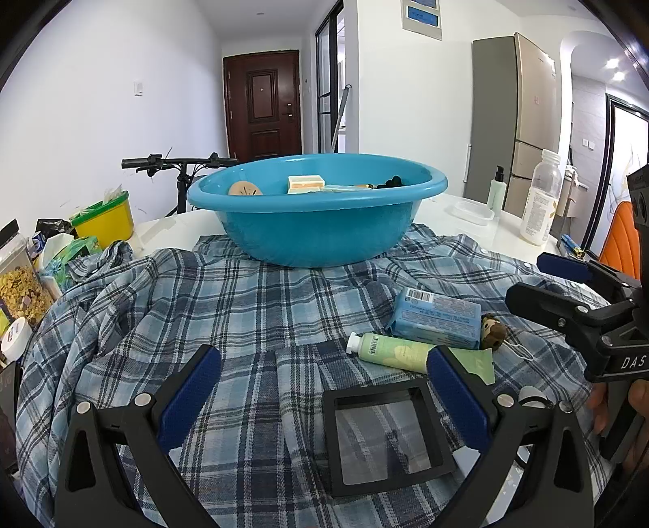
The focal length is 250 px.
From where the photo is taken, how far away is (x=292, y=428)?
129 mm

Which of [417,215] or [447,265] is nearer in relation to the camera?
[447,265]

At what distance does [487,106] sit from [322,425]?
201.5 centimetres

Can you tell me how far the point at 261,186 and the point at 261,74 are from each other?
12.960 ft

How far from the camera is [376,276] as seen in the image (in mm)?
258

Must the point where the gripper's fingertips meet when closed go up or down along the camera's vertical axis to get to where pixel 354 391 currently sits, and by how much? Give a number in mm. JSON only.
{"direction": "down", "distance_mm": 39}

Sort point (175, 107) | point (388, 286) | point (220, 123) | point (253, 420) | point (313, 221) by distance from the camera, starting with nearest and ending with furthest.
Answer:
point (253, 420) < point (313, 221) < point (388, 286) < point (175, 107) < point (220, 123)

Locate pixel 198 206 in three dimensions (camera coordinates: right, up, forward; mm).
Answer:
(-121, 66, 212)

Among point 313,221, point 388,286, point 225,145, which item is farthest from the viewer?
point 225,145

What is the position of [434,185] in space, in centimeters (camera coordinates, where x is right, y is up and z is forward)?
(11.0, 8.8, 22.0)

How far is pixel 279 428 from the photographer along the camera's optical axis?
13.4 cm

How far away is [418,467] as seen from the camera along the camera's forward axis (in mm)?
109

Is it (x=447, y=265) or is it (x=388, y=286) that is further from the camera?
(x=447, y=265)

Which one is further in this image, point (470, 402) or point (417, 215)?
point (417, 215)

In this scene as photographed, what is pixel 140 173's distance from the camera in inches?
37.42

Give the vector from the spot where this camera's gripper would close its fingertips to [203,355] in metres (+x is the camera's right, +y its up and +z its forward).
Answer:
(-0.049, 0.002, -0.041)

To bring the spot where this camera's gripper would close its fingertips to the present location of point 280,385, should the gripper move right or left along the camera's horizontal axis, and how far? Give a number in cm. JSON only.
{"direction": "left", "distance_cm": 3.1}

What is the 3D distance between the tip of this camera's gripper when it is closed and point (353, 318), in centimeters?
8.7

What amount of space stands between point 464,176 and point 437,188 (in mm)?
1884

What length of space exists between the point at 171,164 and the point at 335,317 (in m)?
0.841

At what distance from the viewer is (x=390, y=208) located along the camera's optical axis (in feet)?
0.701

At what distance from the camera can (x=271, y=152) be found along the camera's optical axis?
12.095 ft

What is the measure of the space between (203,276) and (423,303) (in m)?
0.237

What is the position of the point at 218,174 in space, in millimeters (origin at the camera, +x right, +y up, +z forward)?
(-167, 158, 346)

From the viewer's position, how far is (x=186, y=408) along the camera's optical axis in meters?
0.067

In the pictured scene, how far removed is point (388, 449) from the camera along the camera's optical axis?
121 mm

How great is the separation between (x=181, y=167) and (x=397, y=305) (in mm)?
899
